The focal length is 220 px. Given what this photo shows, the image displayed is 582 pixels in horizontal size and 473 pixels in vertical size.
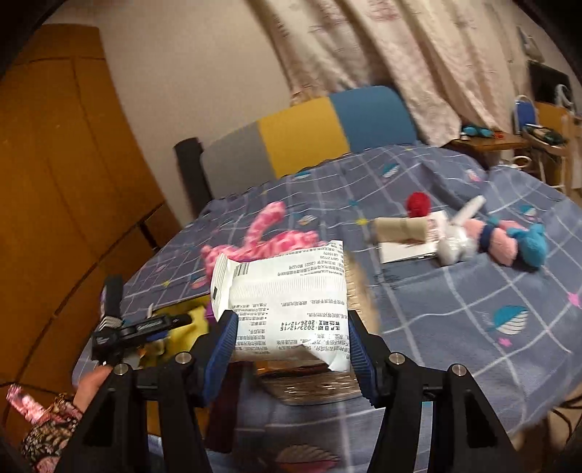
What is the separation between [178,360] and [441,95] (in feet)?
4.619

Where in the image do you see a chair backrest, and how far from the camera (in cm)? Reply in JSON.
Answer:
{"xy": [317, 127], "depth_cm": 93.3}

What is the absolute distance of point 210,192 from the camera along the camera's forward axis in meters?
1.162

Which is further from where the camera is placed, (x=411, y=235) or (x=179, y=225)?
(x=179, y=225)

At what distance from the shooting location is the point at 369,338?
0.290ft

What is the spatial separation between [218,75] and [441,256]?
1434 millimetres

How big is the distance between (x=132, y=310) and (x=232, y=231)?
1.483ft

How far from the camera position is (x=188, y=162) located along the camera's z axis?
45.61 inches

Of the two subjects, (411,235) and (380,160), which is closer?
(411,235)

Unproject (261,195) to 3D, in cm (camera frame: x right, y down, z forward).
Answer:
(-11.4, -24.0, 88.8)

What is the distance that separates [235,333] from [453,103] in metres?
1.380

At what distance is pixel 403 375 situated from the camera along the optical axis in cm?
6.2

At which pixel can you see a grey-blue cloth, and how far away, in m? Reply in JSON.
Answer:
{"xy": [473, 291], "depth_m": 0.246}

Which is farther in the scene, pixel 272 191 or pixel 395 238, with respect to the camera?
pixel 272 191

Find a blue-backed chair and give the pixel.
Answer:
(526, 109)

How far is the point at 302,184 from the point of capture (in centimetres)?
82.9

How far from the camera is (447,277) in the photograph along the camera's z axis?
0.937 ft

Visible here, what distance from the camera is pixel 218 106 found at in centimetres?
109.3

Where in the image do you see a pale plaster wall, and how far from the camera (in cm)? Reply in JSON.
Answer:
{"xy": [189, 73], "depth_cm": 94.9}

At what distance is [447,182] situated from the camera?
473 millimetres

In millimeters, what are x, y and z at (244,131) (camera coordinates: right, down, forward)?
(-229, -638, 1021)

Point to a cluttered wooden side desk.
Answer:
[487,140]
